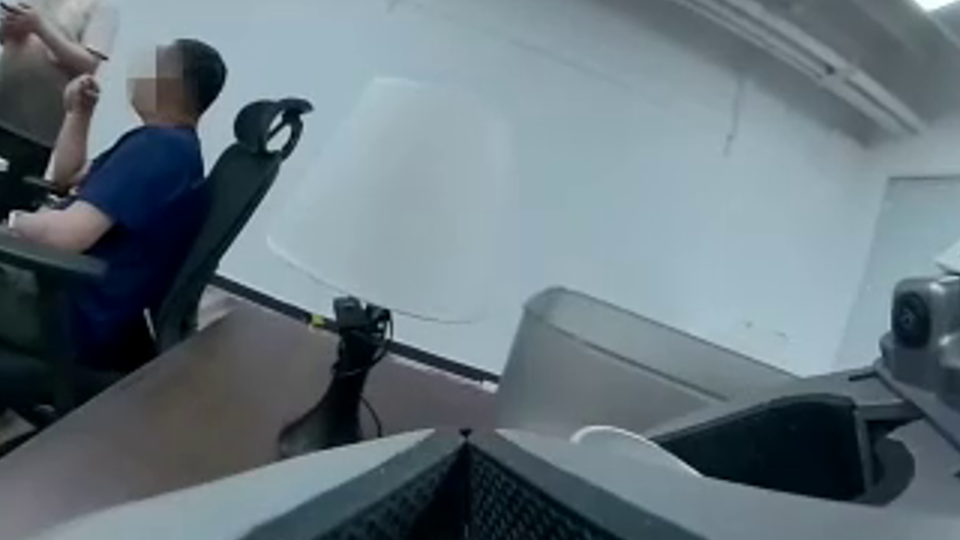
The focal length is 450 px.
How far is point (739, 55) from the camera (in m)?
2.85
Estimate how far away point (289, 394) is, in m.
0.49
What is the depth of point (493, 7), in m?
2.74
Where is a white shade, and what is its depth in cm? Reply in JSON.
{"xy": [394, 214], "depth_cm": 32.1}
